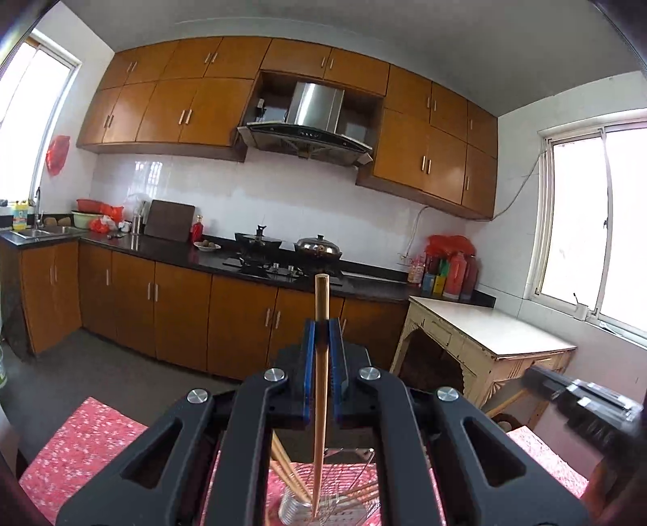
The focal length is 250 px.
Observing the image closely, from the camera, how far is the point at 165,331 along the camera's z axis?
1273mm

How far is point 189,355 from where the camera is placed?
1.32m

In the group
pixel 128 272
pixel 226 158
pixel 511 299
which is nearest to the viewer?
pixel 128 272

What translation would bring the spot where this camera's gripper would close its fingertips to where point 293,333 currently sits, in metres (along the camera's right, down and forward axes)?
(-0.166, 0.362, 1.242)

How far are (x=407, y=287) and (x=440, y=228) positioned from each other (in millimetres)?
647

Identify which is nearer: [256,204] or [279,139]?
[279,139]

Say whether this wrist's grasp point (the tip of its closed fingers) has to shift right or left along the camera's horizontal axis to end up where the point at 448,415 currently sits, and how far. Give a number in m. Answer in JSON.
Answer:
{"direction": "right", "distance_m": 0.035}

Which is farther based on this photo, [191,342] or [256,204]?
[256,204]

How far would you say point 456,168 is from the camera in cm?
156.4

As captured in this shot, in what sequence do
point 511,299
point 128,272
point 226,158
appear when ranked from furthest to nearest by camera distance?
point 226,158 > point 511,299 > point 128,272

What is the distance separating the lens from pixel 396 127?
4.800ft

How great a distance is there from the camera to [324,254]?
5.013 feet

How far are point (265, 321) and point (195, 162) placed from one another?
135.5 cm

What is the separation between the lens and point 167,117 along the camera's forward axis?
1.25 metres

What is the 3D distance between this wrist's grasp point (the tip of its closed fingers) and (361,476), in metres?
0.45

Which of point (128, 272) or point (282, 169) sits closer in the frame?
point (128, 272)

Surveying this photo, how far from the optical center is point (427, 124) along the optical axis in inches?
58.57

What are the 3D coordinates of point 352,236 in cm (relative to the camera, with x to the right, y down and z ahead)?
(22.9, -20.2, 191.1)

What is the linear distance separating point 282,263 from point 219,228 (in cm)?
59.9

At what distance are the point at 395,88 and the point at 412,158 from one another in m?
0.56

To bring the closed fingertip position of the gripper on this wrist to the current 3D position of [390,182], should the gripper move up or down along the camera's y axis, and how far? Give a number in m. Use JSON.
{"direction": "up", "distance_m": 0.569}

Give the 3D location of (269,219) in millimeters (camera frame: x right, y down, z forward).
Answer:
(-400, -320, 1807)

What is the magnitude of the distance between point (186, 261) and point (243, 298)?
39.4 cm

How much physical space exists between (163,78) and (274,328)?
1.98 m

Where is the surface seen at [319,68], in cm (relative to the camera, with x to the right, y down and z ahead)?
(-2.6, -134.2, 133.7)

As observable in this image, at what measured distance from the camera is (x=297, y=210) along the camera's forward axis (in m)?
1.83

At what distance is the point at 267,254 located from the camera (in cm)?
152.8
